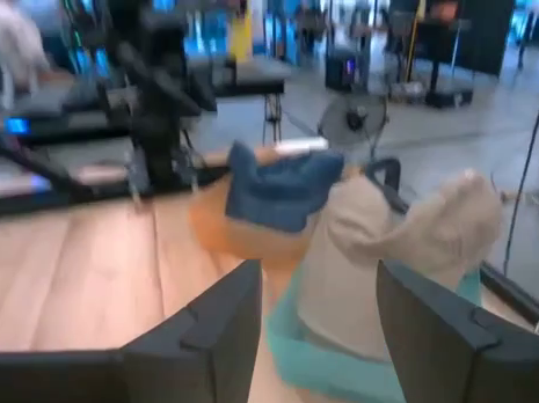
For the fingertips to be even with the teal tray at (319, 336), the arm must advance 18.8 centimeters.
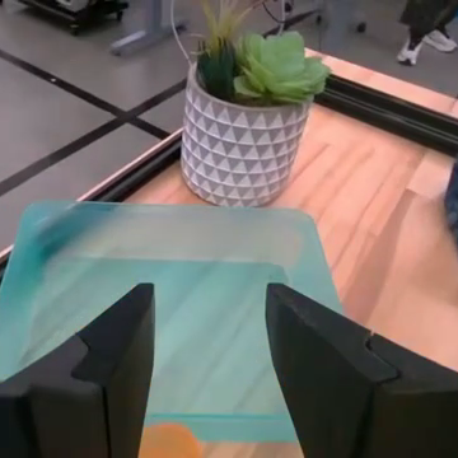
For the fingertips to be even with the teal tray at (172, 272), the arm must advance 26.4 centimeters.
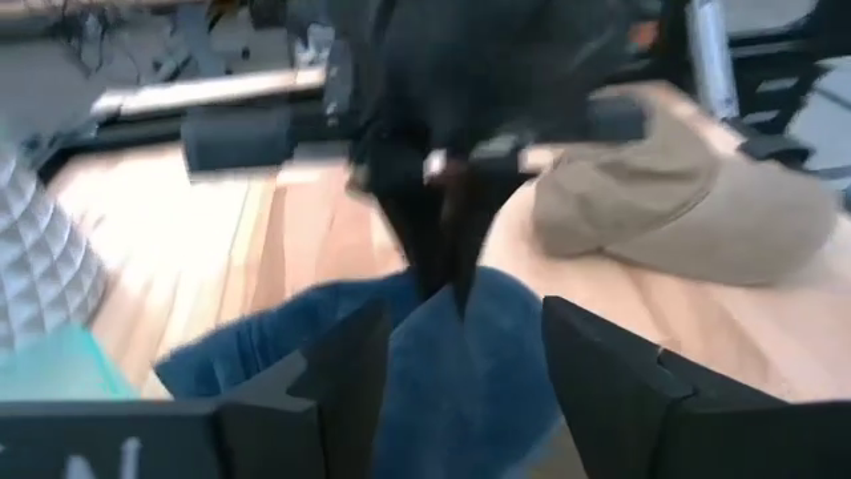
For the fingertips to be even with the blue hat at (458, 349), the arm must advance 5.5 centimeters.
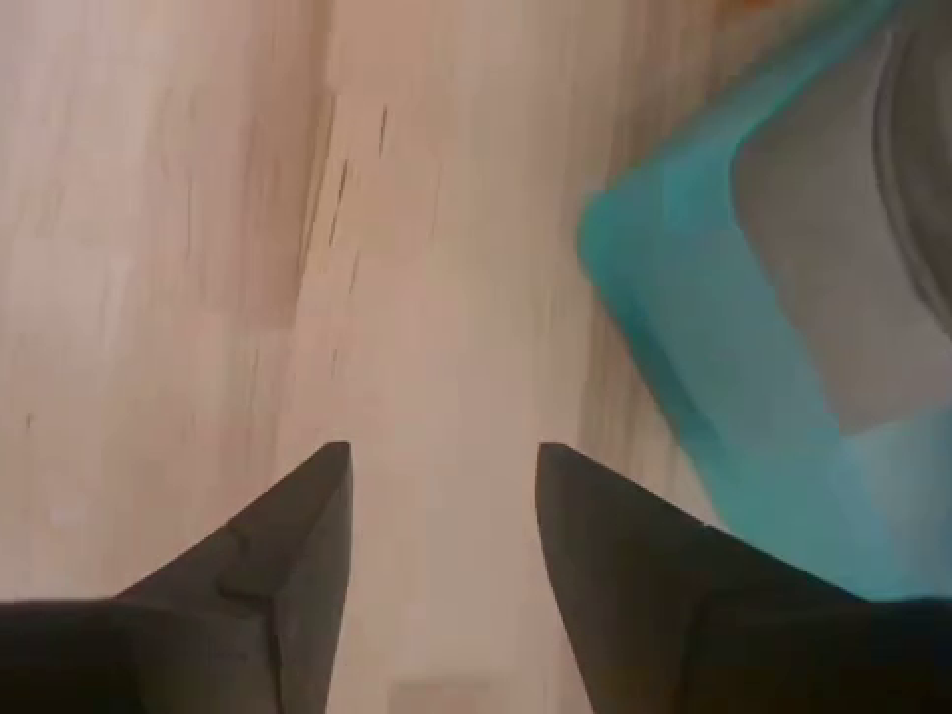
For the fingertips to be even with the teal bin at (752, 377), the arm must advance 10.0 centimeters.
